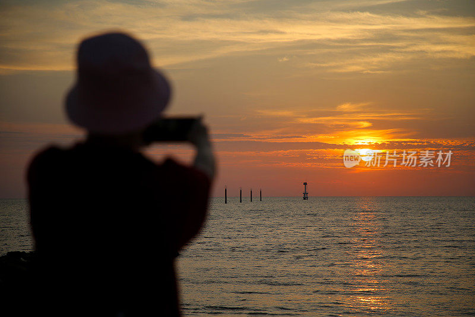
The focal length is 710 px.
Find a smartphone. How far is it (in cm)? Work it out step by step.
Position in the image: (170, 129)
Edge pixels: (143, 135), (200, 119)
Size in the image = √((200 - 143)² + (135 - 119)²) = 59 px
Real size ≈ 16.5 cm
Distance from the camera = focal length · real size / size in the image = 710 · 16.5 / 59 = 198.6 cm
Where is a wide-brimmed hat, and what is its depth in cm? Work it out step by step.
Position in the image: (116, 86)
Edge pixels: (107, 34), (123, 132)
Size in the image = √((123 - 107)² + (132 - 34)²) = 99 px
Real size ≈ 26.8 cm
Distance from the camera = focal length · real size / size in the image = 710 · 26.8 / 99 = 192.2 cm
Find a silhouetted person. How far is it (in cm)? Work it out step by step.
Position in the image: (115, 192)
Edge pixels: (105, 314), (127, 35)
Size in the image = √((127 - 105)² + (314 - 35)²) = 280 px
Real size ≈ 75.3 cm
Distance from the camera = focal length · real size / size in the image = 710 · 75.3 / 280 = 190.9 cm
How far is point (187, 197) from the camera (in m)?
1.88
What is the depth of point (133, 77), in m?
1.89
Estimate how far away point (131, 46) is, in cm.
191.9
